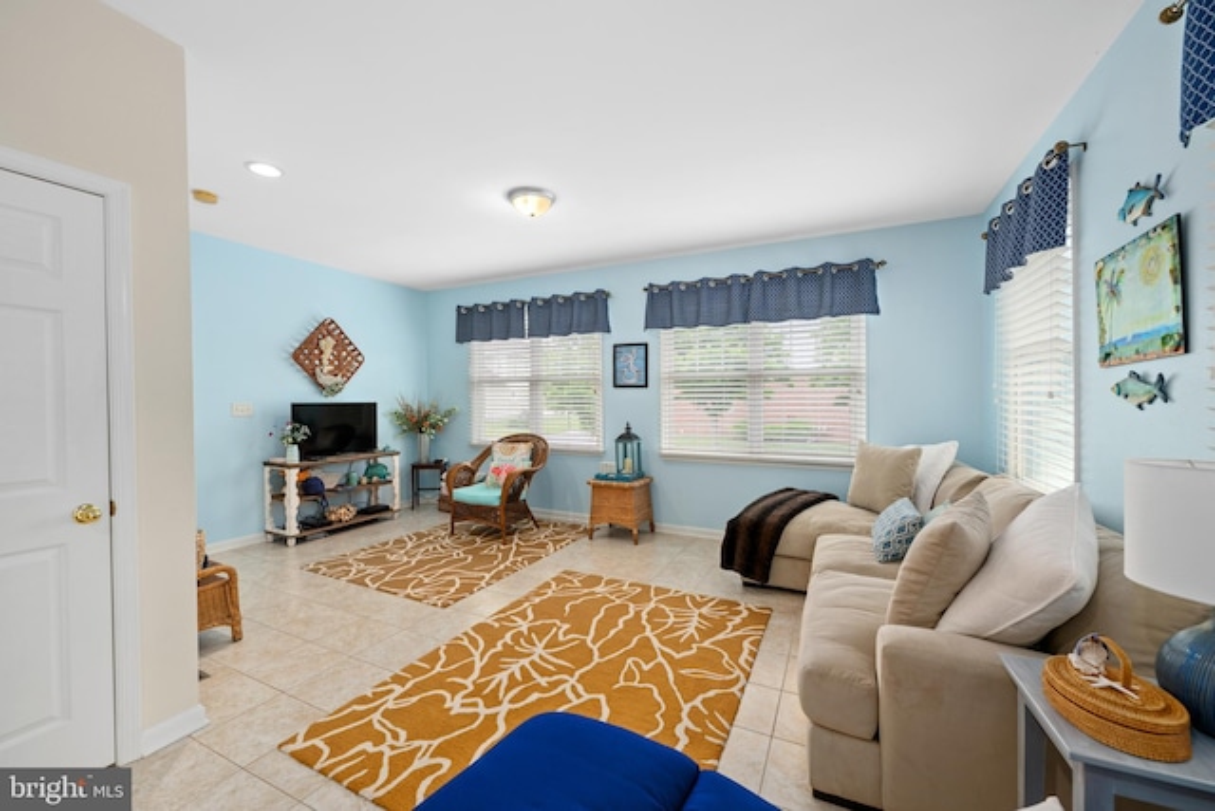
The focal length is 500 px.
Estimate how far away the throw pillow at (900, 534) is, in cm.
252.5
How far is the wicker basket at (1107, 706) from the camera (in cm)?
103.0
